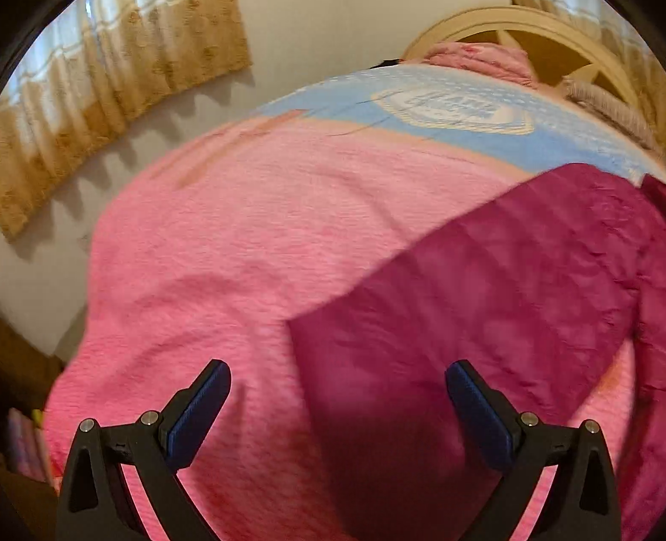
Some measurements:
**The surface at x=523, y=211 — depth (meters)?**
0.159

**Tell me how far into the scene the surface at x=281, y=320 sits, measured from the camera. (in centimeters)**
14.8

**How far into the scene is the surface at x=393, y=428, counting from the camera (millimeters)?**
99

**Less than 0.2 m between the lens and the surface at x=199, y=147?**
no

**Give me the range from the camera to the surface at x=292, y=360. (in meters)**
0.132

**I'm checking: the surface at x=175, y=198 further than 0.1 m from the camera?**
yes

